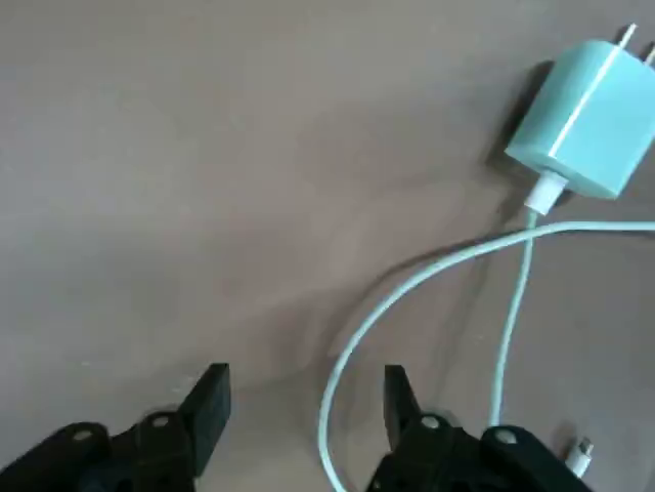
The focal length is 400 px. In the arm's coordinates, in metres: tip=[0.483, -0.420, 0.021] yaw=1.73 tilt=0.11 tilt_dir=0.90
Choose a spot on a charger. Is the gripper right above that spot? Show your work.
Charger: at (585, 133)
Going straight down, the gripper lands at: (307, 351)
Gap right in the image ≈ 0.100 m
Gap up in the image ≈ 0.093 m
Image right, in the arm's axes = (cos(yaw), sin(yaw)) = (cos(1.73), sin(1.73)) = (-0.159, 0.987)
Image up, in the arm's axes = (-sin(yaw), cos(yaw)) = (-0.987, -0.159)
Move = gap right × image right + gap up × image up = 0.100 × (-0.159, 0.987) + 0.093 × (-0.987, -0.159) = (-0.108, 0.084) m
New position = tip + move = (0.483, -0.420) + (-0.108, 0.084) = (0.375, -0.336) m
Distance to move = √((-0.108)² + 0.084²) = 0.137 m
Lined up (within 0.02 m)? 0.137 ≥ 0.02, so no
